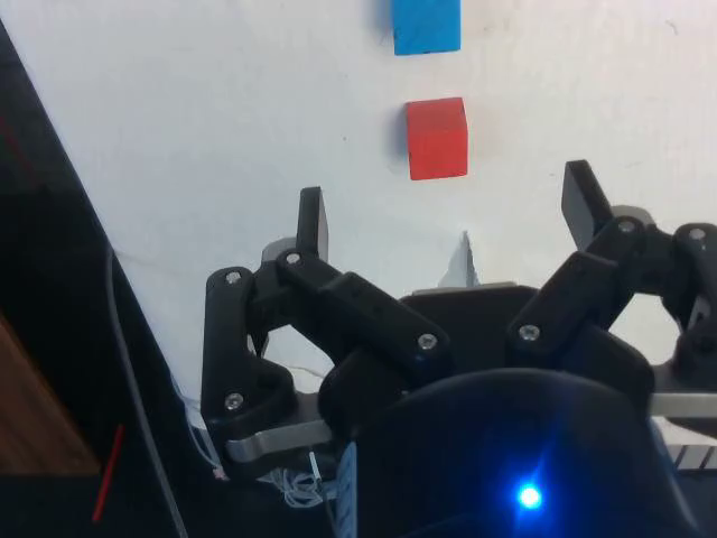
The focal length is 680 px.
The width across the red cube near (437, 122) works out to 48 mm.
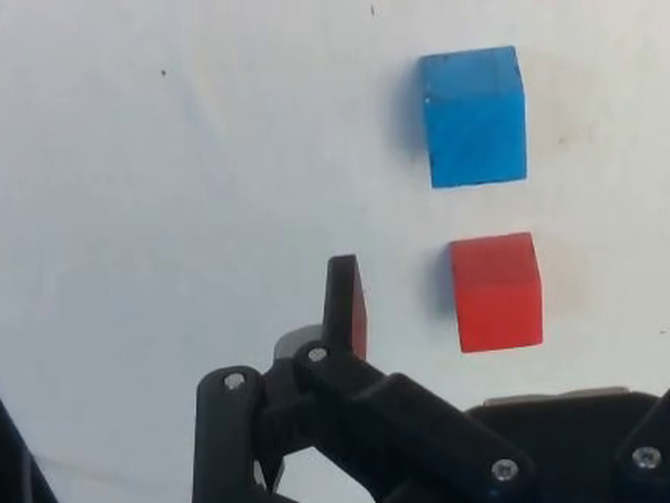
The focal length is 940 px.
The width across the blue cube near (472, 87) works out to 47 mm.
